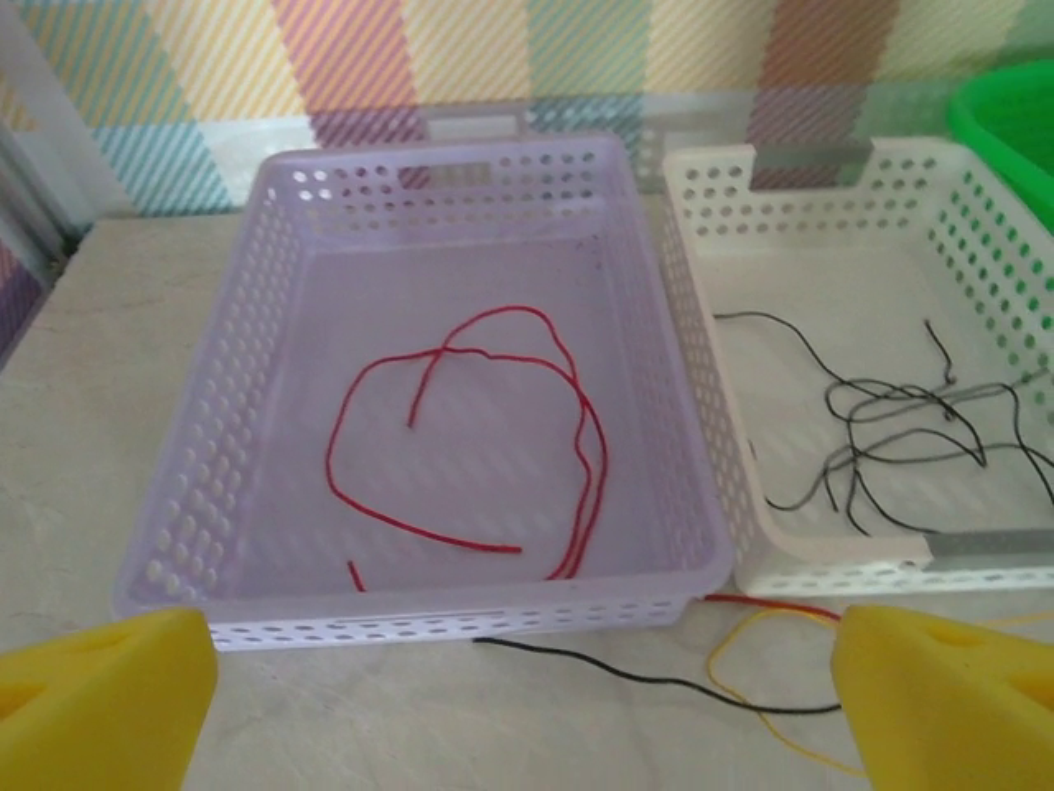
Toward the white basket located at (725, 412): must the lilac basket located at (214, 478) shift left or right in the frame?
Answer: right
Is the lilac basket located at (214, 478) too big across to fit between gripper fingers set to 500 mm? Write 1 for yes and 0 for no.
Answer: 0
